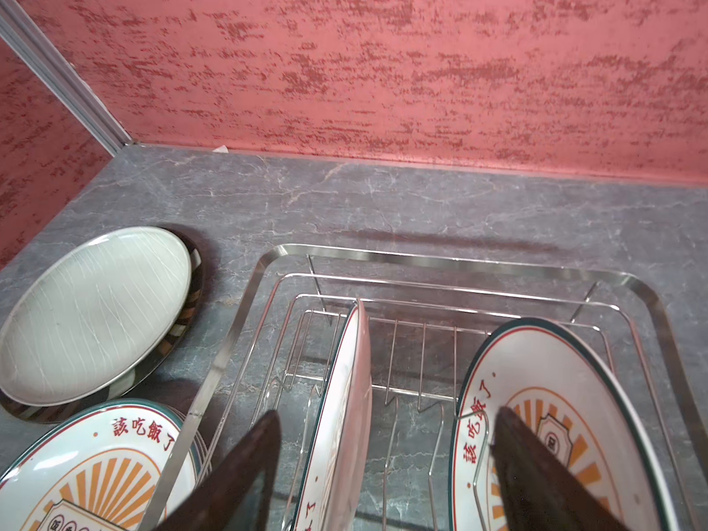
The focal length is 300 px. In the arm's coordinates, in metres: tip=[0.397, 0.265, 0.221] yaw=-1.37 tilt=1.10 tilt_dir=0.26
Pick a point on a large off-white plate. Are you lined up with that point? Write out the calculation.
Large off-white plate: pixel (92, 312)
Spot straight below the gripper: (411, 468)
Error right in the picture ≈ -0.366 m
Error up in the picture ≈ 0.149 m
Picture right, in the arm's axes = (cos(yaw), sin(yaw)) = (cos(-1.37), sin(-1.37)) = (0.199, -0.980)
Picture up, in the arm's axes = (-sin(yaw), cos(yaw)) = (0.980, 0.199)
Move = error right × picture right + error up × picture up = -0.366 × (0.199, -0.980) + 0.149 × (0.980, 0.199) = (0.073, 0.388) m
New position = tip + move = (0.397, 0.265) + (0.073, 0.388) = (0.470, 0.653) m
Distance to move = √(0.073² + 0.388²) = 0.395 m
Lined up (within 0.02 m)? 0.395 ≥ 0.02, so no
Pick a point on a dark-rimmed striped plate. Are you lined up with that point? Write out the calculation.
Dark-rimmed striped plate: pixel (190, 294)
Spot straight below the gripper: (411, 468)
Error right in the picture ≈ -0.243 m
Error up in the picture ≈ 0.160 m
Picture right, in the arm's axes = (cos(yaw), sin(yaw)) = (cos(-1.37), sin(-1.37)) = (0.199, -0.980)
Picture up, in the arm's axes = (-sin(yaw), cos(yaw)) = (0.980, 0.199)
Move = error right × picture right + error up × picture up = -0.243 × (0.199, -0.980) + 0.160 × (0.980, 0.199) = (0.108, 0.270) m
New position = tip + move = (0.397, 0.265) + (0.108, 0.270) = (0.505, 0.535) m
Distance to move = √(0.108² + 0.270²) = 0.291 m
Lined up (within 0.02 m)? 0.291 ≥ 0.02, so no
